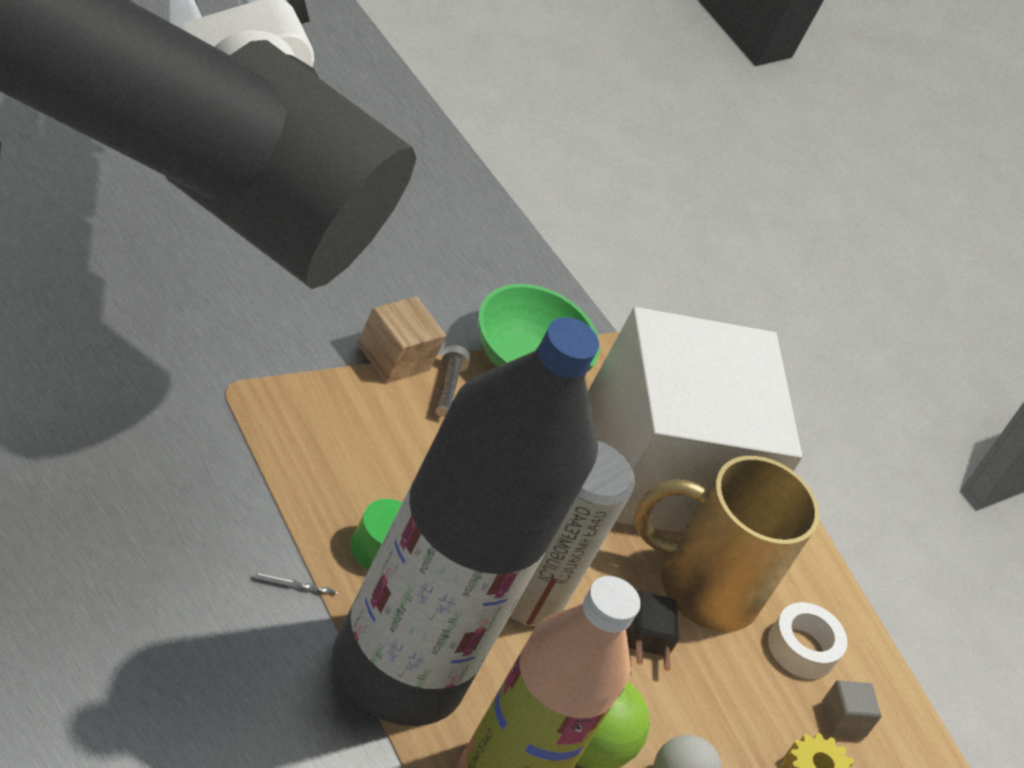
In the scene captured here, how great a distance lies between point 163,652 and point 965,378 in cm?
200.1

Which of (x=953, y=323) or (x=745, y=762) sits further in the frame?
(x=953, y=323)

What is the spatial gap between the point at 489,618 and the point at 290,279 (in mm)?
388

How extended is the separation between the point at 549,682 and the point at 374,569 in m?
0.14

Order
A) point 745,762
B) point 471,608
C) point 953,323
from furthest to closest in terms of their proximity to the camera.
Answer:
point 953,323
point 745,762
point 471,608

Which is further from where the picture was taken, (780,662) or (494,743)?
(780,662)

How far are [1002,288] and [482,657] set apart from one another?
6.927 ft

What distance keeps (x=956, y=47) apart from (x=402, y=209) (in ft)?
7.02

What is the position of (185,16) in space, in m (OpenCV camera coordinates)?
(-0.218, -0.245, 1.835)

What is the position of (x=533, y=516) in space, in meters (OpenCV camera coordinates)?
(0.012, 0.074, 1.547)

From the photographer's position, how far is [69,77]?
1.57 m

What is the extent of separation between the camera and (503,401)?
152.0cm

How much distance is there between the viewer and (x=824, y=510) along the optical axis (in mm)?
3246

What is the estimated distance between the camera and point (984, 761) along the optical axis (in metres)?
3.07

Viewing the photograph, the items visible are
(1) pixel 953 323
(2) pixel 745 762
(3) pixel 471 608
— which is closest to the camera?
(3) pixel 471 608

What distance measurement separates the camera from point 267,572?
1.73 meters

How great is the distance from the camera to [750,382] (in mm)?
1858

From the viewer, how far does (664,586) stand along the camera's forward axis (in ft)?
6.02

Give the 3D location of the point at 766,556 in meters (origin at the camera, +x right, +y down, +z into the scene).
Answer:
(0.164, 0.111, 1.772)

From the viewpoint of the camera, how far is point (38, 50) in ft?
5.09

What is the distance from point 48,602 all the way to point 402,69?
24.20 inches

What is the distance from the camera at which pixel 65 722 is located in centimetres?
160.5

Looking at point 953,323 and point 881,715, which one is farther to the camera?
point 953,323
